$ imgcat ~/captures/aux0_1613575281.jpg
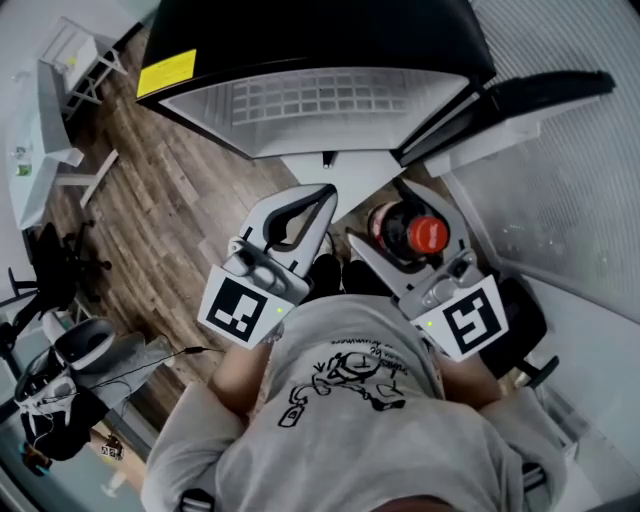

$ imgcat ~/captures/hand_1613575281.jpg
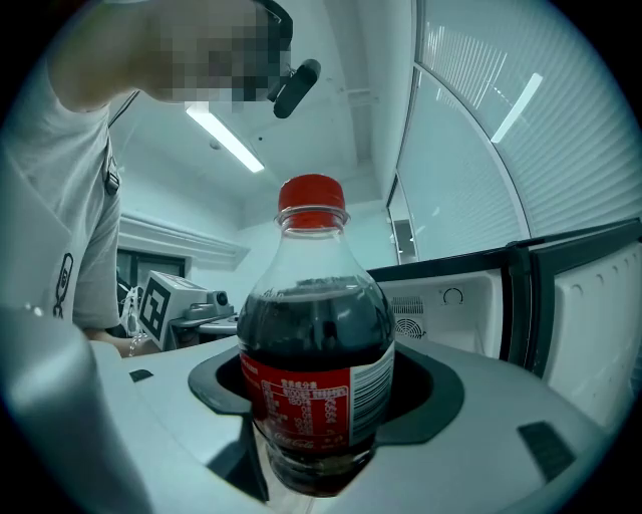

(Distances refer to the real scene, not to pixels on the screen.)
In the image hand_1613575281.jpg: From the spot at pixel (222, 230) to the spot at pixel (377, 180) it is 3.04 metres.
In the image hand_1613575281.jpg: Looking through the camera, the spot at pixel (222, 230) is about 2.62 metres away.
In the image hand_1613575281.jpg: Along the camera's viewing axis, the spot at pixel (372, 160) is 2.44 metres out.
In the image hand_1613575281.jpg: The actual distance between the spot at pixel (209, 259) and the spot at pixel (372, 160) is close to 3.49 metres.
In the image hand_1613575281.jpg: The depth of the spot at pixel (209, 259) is 2.37 metres.
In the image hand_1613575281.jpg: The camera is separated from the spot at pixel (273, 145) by 2.00 metres.
